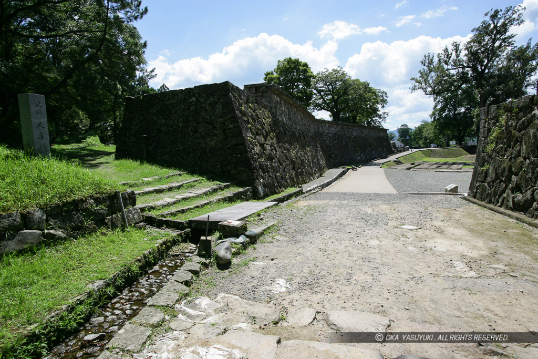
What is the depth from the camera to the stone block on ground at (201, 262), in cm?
362.9
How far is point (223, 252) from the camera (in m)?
3.693
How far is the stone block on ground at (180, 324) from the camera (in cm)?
231.1
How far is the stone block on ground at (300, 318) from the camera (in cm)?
239.3
